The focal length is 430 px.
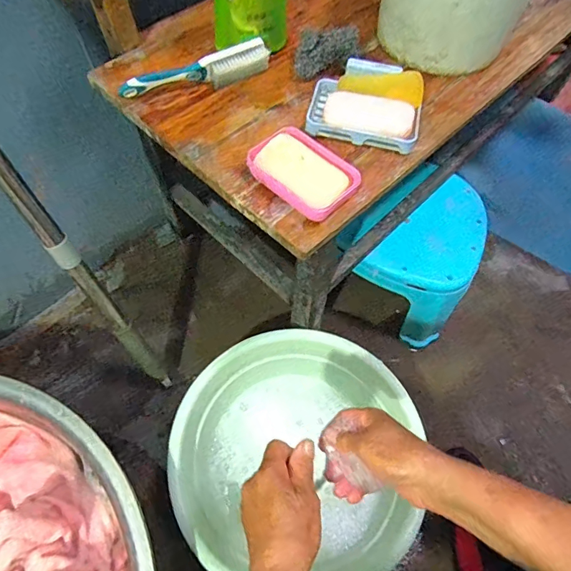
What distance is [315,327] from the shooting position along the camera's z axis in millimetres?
745

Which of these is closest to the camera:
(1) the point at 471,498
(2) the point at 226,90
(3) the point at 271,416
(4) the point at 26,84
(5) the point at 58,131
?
(1) the point at 471,498

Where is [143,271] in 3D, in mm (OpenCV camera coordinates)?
(-297, -29, 894)

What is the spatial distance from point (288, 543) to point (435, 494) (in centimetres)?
12.7

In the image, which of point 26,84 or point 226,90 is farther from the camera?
point 26,84

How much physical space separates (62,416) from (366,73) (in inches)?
22.43

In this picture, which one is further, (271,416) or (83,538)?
(271,416)

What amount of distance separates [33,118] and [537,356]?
0.97m

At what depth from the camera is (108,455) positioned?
530 mm

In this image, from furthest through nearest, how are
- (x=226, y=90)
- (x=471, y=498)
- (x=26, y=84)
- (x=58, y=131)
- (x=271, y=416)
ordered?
(x=271, y=416), (x=58, y=131), (x=26, y=84), (x=226, y=90), (x=471, y=498)

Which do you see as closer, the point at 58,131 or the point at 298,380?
the point at 58,131

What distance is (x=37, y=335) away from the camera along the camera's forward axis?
32.35 inches

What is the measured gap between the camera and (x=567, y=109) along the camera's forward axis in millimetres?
1234

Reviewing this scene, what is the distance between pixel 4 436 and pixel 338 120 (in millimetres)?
611

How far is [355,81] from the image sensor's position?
50.1 centimetres

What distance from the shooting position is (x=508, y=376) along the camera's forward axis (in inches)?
32.43

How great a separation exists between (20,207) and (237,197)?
227 mm

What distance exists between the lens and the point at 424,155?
50.1 centimetres

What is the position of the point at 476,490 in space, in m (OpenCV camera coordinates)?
(0.146, 0.157, 0.328)

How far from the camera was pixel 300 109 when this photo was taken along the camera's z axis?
0.51 metres

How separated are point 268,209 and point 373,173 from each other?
0.13m

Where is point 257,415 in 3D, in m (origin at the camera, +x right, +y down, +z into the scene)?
(-0.049, 0.228, 0.751)

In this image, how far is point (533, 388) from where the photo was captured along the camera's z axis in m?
0.82
